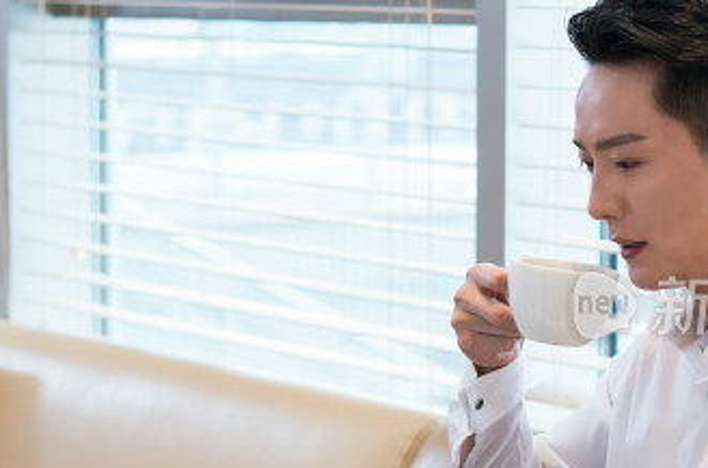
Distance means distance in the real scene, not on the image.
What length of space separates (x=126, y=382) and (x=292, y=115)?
527mm

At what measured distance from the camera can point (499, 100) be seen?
2.64 metres

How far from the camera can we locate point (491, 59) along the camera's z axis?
8.68ft

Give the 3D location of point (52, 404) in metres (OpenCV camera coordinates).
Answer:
(-0.47, 0.26, 2.95)

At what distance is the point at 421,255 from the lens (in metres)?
2.87

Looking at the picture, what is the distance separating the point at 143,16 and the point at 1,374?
70 centimetres

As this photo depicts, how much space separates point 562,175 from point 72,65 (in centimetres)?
120

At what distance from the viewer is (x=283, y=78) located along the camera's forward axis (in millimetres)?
3054

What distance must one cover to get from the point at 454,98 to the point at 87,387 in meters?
0.71

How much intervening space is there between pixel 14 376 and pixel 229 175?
1.61 feet

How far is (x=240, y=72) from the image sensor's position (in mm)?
3164

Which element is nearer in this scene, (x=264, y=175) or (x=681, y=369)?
(x=681, y=369)

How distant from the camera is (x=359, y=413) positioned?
2.55m

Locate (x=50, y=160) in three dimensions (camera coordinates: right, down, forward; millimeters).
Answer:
(-561, -137, 3537)

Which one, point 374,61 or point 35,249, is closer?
point 374,61

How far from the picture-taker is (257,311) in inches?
124

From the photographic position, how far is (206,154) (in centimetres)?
325

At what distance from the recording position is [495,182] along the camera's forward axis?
266 cm

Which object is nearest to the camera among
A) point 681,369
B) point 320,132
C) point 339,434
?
point 681,369

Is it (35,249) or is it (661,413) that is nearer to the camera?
(661,413)

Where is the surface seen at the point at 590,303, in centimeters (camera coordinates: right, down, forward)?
(20, 6, 169)

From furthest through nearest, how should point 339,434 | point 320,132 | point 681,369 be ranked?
1. point 320,132
2. point 339,434
3. point 681,369

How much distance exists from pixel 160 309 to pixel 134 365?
0.52m
